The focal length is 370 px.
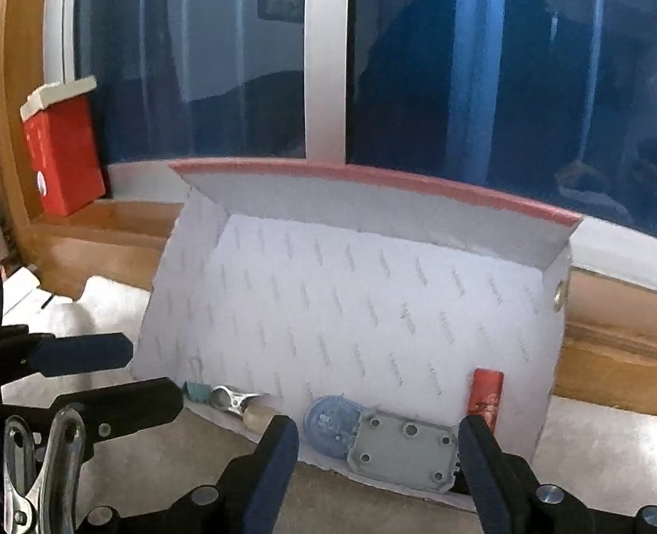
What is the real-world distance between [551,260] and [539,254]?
10 mm

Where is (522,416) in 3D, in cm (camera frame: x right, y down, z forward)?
(11.7, 8.9, 19.1)

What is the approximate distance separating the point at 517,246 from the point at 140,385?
0.698 ft

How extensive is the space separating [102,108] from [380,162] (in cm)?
49.2

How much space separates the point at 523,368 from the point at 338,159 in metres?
0.237

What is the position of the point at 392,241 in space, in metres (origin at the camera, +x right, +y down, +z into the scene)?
(0.046, -0.019, 0.268)

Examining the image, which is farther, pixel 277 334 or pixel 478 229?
pixel 277 334

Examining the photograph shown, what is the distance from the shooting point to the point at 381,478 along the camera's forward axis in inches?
7.30

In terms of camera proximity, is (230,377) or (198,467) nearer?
(198,467)

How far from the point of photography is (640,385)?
0.188 metres

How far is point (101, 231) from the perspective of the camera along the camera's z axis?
411 mm

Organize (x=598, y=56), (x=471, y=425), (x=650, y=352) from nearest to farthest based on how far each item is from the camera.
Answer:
(x=471, y=425)
(x=650, y=352)
(x=598, y=56)

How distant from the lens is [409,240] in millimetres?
265

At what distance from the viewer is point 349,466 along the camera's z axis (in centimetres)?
19.7

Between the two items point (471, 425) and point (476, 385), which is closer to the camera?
point (471, 425)

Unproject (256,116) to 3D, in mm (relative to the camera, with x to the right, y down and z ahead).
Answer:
(-83, -170, 391)

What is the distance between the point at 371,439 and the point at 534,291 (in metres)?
0.145

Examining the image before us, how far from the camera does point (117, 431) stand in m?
0.107

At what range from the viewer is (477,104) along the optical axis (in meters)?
0.282

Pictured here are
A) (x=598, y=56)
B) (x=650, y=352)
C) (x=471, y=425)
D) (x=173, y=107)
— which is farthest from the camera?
(x=173, y=107)

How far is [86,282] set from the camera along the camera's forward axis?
45.4 centimetres

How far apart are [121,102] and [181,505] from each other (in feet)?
1.955

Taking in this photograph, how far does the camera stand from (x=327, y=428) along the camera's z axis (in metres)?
0.223
